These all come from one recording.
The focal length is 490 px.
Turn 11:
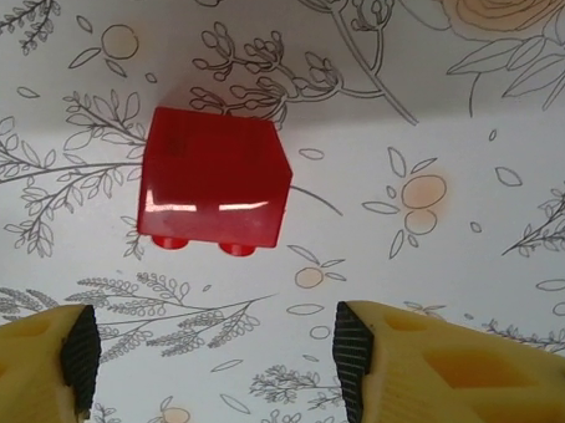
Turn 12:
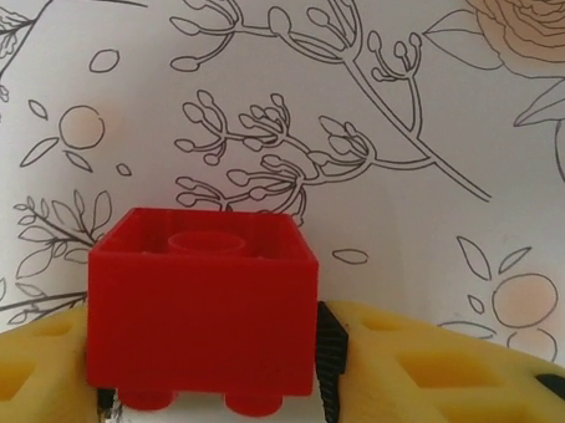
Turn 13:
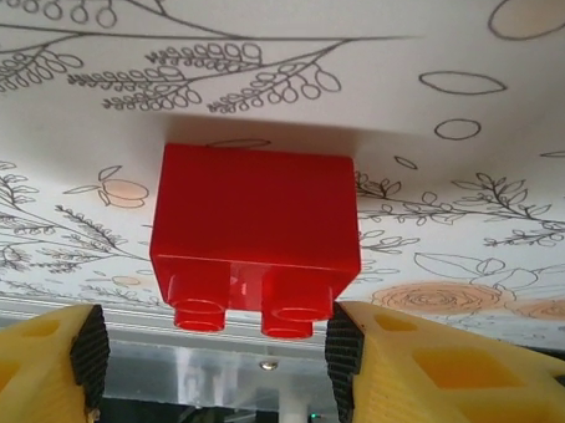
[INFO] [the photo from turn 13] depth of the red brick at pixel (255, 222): 76 mm.
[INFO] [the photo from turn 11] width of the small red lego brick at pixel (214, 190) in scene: 31 mm.
